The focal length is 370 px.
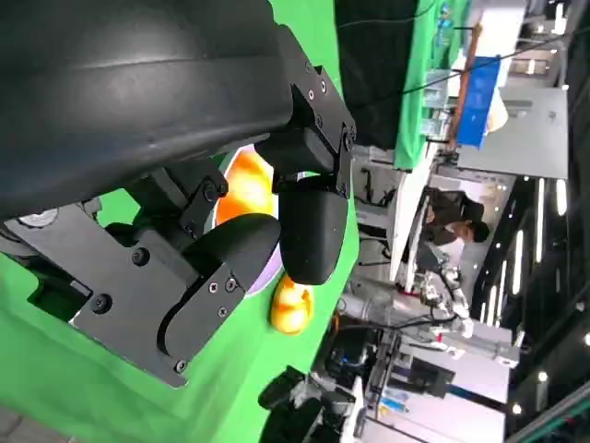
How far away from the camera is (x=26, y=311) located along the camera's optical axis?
21.7 centimetres

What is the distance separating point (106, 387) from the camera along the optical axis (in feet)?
0.94

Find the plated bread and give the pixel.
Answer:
(246, 190)

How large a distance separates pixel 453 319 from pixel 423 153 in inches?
71.55

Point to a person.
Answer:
(457, 217)

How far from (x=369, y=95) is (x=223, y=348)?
759 mm

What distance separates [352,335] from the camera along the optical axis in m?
3.15

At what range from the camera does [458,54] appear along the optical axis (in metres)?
1.25

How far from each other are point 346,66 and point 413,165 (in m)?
0.37

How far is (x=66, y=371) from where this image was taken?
0.830 ft

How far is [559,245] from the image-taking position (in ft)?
15.98

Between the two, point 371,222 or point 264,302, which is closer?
point 264,302

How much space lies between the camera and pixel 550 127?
1356mm

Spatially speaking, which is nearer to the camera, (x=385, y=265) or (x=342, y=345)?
(x=342, y=345)

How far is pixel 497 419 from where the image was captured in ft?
11.30

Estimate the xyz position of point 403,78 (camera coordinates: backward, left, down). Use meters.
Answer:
(-0.883, -0.252, -0.353)

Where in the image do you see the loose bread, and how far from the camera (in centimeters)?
[290,310], 53.7 centimeters

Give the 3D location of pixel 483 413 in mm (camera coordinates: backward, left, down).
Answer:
(-3481, -1779, 1850)

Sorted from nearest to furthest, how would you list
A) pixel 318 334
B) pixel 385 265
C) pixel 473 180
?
pixel 318 334 → pixel 385 265 → pixel 473 180

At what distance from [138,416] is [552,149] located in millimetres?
1511
